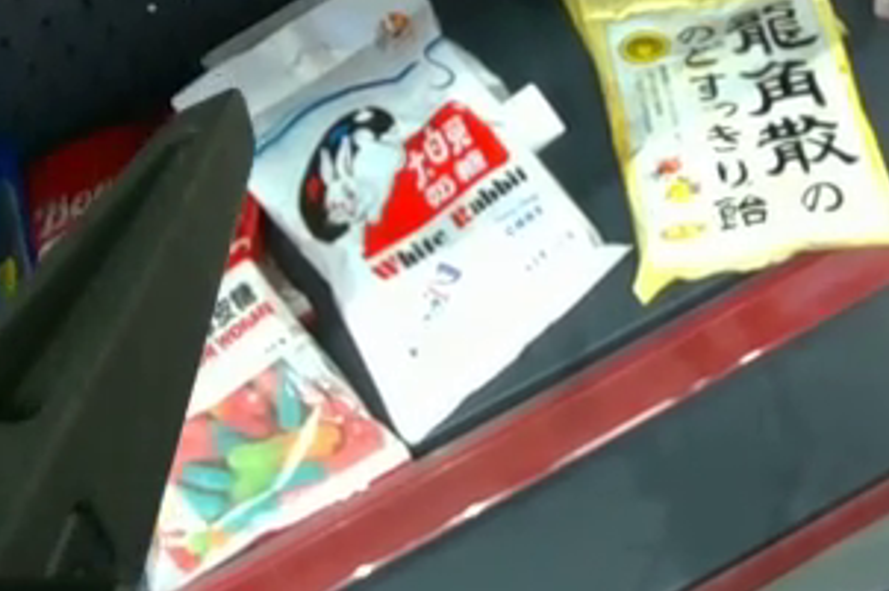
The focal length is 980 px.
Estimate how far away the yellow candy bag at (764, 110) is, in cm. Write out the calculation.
True size ≈ 12.3 cm
Edges: (616, 143), (855, 91)
Size in pixels = √((855 - 616)² + (143 - 91)²) = 245 px
Distance = focal length · true size / size in pixels = 980 · 12.3 / 245 = 49.2 cm
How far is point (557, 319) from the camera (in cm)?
47.0
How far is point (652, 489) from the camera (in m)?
0.814
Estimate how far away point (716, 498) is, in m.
0.805
